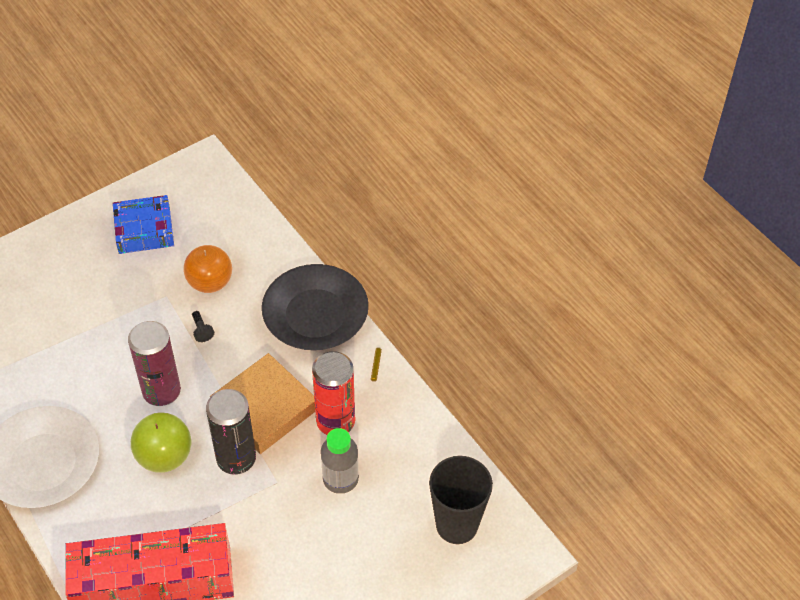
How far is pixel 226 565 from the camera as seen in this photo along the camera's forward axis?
64.26 inches

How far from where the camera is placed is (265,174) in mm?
2952

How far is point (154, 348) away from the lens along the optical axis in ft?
5.707

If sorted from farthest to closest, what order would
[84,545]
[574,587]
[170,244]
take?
[574,587], [170,244], [84,545]

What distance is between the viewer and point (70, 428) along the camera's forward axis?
1810 mm

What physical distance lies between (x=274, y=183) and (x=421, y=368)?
22.52 inches

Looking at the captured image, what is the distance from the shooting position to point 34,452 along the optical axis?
1796mm

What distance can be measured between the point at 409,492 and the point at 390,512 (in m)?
0.038

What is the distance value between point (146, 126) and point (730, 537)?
5.049ft

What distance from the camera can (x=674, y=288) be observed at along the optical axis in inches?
109.36

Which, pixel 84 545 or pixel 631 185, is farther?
pixel 631 185

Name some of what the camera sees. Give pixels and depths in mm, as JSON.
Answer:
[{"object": "cup", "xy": [459, 493], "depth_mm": 1734}, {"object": "box", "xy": [143, 224], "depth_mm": 2001}]

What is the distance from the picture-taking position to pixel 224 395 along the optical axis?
1698mm

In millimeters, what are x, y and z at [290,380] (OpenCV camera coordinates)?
(-149, 109, 1839)

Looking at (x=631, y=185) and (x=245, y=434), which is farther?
(x=631, y=185)

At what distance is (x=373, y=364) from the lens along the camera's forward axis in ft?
6.182

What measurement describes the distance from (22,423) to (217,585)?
0.374 m

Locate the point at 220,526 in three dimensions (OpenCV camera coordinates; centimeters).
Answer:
(-22.0, 27.8, 166.3)
